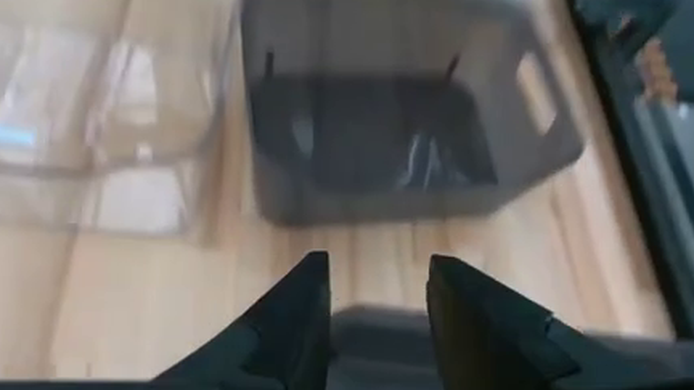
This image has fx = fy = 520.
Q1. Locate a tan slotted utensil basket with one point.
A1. There isn't a tan slotted utensil basket in this view.

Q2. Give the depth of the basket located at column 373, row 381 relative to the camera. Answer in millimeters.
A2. 301mm or so.

